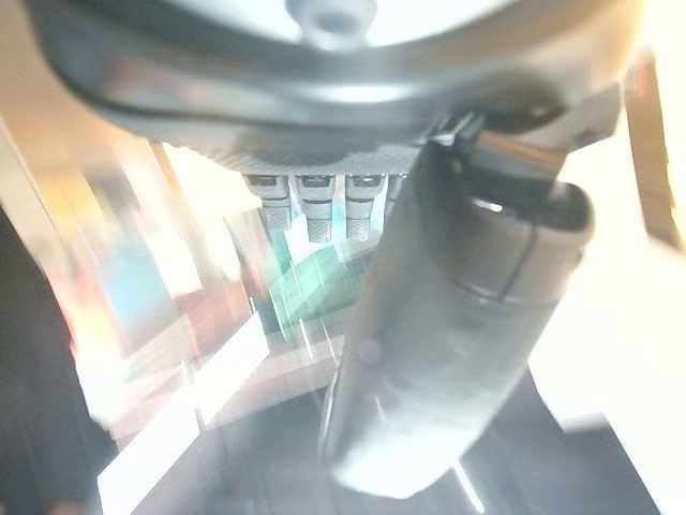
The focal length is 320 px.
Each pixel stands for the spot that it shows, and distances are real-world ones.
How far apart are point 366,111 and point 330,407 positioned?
85mm

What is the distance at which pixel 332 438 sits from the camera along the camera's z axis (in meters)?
0.093

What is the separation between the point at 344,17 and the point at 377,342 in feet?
0.182

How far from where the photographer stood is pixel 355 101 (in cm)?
4.9

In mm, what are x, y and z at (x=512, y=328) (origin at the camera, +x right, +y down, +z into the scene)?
(27, 10, 57)

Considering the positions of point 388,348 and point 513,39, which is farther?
point 388,348

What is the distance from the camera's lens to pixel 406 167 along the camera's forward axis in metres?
0.077

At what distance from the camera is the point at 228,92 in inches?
1.89

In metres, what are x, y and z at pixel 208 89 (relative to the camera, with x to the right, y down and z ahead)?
(-0.022, -0.026, 0.047)

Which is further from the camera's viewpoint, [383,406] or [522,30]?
[383,406]

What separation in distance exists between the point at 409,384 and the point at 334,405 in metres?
0.030

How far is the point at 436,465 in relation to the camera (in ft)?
0.288

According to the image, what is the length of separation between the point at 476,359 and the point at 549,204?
31mm

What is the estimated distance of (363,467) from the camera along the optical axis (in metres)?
0.089

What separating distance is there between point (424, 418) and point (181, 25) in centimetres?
8.1

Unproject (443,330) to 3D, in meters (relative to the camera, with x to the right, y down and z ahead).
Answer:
(0.016, 0.011, 0.060)

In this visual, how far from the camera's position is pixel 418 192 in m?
0.057

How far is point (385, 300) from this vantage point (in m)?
0.066

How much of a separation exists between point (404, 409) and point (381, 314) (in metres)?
0.023

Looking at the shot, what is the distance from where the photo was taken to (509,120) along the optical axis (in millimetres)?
50

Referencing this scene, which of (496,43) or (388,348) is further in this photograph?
(388,348)
